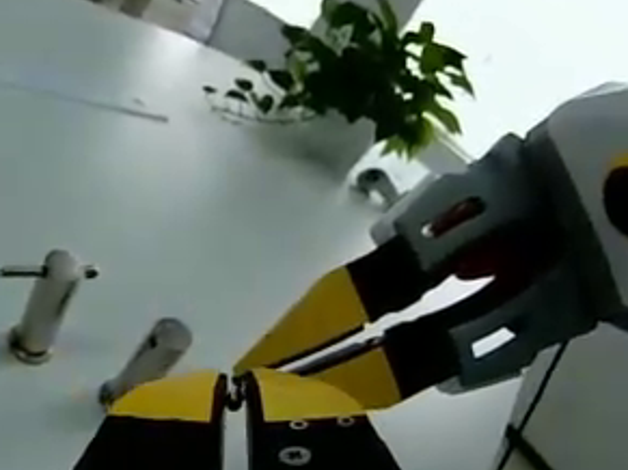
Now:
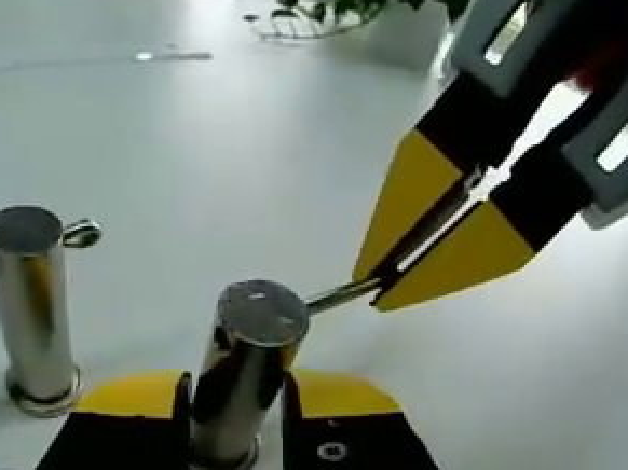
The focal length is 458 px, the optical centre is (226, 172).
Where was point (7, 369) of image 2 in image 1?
[12, 329]
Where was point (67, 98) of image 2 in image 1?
[53, 132]
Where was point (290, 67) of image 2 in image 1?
[227, 146]
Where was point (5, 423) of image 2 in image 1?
[3, 365]
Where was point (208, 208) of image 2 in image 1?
[140, 256]
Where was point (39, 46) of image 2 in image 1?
[34, 67]
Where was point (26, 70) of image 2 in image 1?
[23, 92]
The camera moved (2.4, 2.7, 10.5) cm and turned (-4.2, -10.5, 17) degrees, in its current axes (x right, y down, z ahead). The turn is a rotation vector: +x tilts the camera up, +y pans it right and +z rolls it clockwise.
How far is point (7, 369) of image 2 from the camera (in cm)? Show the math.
In image 1: (12, 329)
Lens distortion: too large to triangulate
Estimated depth ≈ 12.7 cm
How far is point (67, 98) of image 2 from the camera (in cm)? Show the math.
In image 1: (53, 132)
Lens distortion: too large to triangulate
Estimated depth ≈ 33.3 cm
